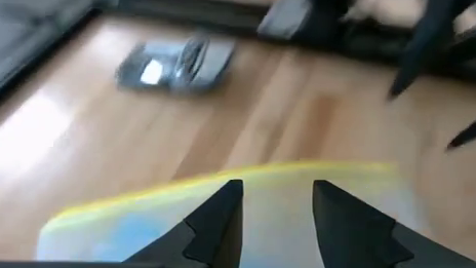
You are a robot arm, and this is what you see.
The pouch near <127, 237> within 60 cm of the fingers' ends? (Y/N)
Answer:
Y.
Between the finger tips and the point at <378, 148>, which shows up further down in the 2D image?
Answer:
The finger tips.
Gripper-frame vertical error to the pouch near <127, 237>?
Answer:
Down: 13.6 cm.
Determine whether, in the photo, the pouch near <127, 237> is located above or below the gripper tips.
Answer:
Below.
